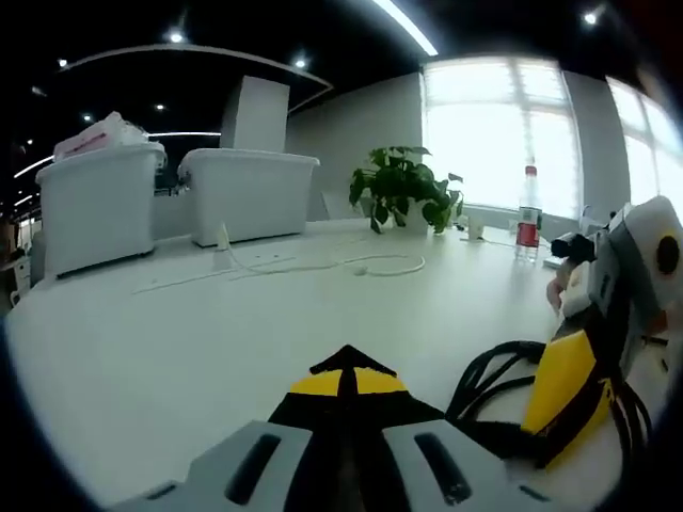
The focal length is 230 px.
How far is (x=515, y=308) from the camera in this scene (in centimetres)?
20.6

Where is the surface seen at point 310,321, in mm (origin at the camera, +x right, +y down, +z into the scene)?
(-35, 54, 192)

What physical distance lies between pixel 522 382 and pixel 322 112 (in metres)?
3.92

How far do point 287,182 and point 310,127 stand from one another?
11.338 feet

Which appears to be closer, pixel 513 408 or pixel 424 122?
pixel 513 408

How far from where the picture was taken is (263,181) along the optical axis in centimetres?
54.3

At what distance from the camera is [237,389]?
10.5 centimetres

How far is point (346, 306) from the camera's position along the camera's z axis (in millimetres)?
223

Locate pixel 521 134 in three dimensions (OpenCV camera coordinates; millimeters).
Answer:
(1643, -1197, 1422)

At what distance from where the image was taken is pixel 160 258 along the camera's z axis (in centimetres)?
37.4

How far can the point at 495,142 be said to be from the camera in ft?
5.37

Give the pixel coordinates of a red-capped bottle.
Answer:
[528,213]

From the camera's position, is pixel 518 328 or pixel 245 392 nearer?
pixel 245 392

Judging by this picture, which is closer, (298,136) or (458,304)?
(458,304)

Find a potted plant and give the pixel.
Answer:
(404, 187)

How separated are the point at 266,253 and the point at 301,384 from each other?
0.38m

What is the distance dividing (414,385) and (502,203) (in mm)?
2252

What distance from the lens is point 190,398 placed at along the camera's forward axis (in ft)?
0.29

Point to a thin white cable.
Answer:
(386, 274)

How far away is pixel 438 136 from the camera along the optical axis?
203.7 centimetres
